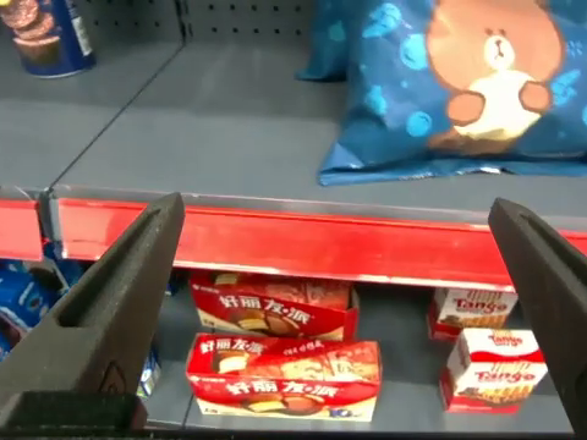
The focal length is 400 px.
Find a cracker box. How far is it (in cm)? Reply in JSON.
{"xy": [284, 378], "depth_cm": 49.5}
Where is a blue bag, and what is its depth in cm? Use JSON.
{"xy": [477, 72], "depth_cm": 24.0}
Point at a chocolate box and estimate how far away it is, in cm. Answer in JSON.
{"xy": [497, 367], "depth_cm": 49.6}
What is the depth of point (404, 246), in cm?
25.7
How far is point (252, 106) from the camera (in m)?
0.35
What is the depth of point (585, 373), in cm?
8.0
